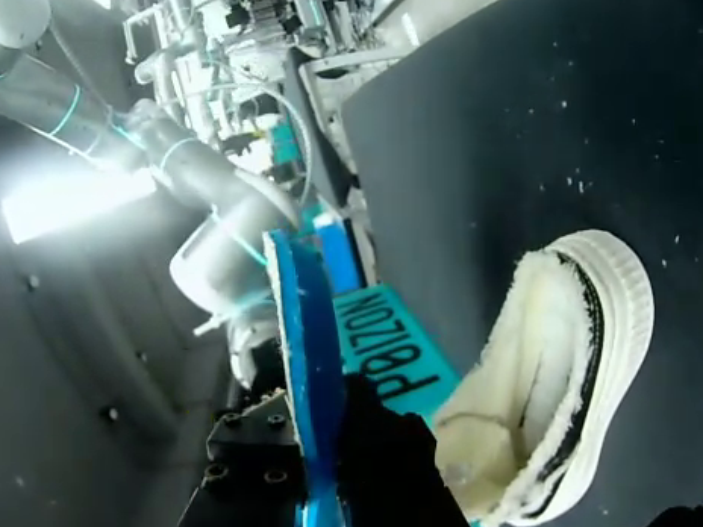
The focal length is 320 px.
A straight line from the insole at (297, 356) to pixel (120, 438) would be three thousand three hundred seventy millimetres long.
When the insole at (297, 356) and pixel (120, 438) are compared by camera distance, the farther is pixel (120, 438).
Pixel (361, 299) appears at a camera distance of seven hundred four millimetres.
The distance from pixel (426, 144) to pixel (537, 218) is one hundred sixty-two millimetres.
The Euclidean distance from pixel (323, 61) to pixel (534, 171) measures one thousand one hundred ninety-five millimetres.
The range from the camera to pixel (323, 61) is one thousand eighty-four millimetres.
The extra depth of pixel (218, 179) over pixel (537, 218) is two hundred five millimetres.
